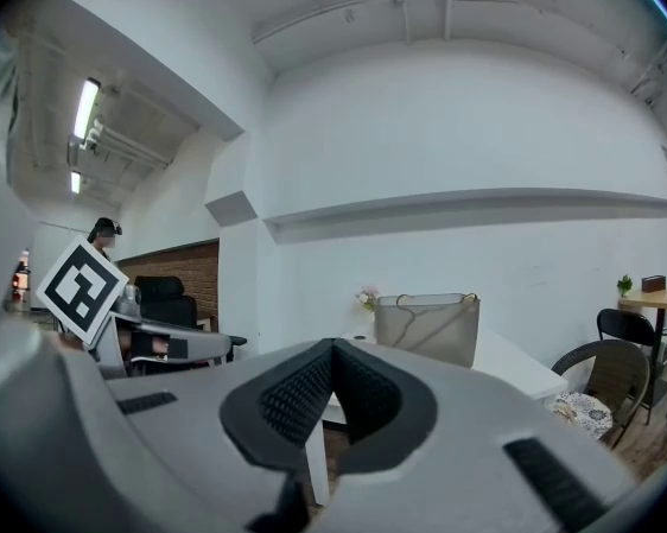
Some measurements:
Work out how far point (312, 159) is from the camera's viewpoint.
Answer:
102.4 cm
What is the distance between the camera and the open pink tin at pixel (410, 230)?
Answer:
I don't see an open pink tin.
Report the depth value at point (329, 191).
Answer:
97.0 cm
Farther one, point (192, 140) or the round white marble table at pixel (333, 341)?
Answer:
No round white marble table in view, so I can't say.
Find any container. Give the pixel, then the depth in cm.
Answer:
(429, 329), 52.9 cm
